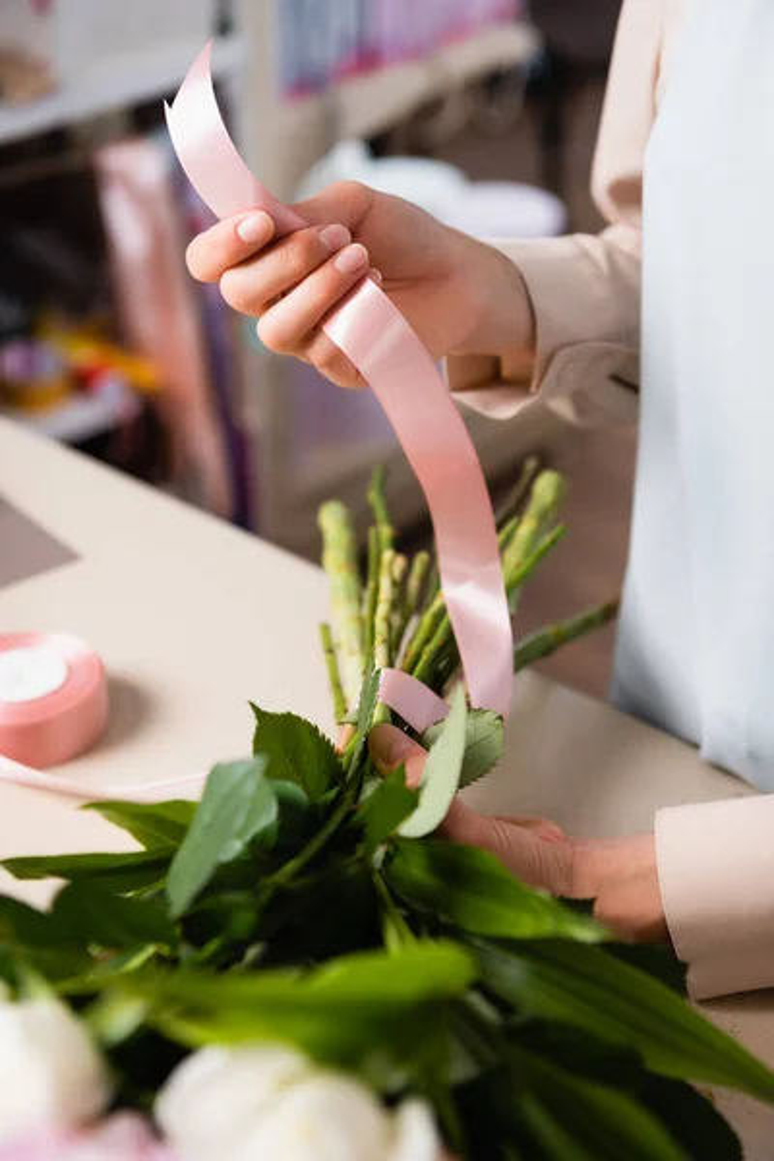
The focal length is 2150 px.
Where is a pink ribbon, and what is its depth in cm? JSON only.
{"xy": [405, 413], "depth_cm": 81.4}
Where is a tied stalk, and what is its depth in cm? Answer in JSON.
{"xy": [345, 595], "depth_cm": 90.5}
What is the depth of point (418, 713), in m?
0.79
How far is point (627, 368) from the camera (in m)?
0.98
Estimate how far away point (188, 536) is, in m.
1.00
